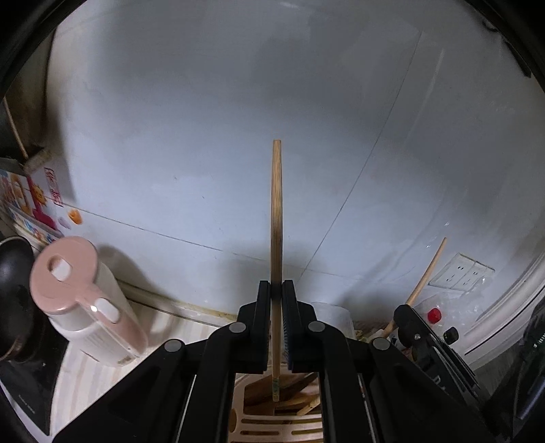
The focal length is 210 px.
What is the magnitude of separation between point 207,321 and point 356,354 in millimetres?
403

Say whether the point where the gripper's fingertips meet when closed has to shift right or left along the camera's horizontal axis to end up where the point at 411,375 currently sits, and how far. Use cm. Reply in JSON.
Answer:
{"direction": "right", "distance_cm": 4.3}

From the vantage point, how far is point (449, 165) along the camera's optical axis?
0.559 ft

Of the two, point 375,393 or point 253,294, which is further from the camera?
point 253,294

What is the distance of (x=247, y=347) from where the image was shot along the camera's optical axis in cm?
6.8

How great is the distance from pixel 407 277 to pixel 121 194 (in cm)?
45.8

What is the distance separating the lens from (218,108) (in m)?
0.155

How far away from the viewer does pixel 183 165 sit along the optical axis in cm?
19.2

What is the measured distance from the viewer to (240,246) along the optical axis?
264 mm

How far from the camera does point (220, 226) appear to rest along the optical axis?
24.4 cm

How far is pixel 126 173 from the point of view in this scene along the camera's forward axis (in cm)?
19.5

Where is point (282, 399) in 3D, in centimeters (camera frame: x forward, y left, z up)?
(18.0, -0.8, -18.9)

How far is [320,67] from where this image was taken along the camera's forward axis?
129 mm

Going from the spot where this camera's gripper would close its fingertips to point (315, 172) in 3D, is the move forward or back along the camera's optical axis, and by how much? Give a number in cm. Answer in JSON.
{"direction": "forward", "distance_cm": 6.4}

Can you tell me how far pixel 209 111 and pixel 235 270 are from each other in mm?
216

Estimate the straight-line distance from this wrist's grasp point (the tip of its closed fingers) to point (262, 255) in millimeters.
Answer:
144

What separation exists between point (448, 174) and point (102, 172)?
42.9 centimetres

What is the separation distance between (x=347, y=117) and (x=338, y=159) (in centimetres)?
4.3

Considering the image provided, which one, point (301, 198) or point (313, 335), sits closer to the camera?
point (313, 335)

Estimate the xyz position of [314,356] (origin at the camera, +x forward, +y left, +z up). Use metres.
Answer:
(0.065, -0.014, -0.045)

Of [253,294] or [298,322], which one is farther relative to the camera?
[253,294]

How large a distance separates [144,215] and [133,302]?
0.267m

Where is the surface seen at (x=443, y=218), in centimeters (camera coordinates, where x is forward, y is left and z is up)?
(22.0, -23.2, 1.8)

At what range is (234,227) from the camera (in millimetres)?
245

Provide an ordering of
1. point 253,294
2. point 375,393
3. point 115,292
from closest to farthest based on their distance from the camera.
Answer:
point 375,393 < point 115,292 < point 253,294

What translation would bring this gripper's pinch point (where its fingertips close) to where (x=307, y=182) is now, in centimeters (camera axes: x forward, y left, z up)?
(7.2, -3.2, 8.4)

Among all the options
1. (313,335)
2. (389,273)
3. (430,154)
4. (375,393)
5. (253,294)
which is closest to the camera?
(375,393)
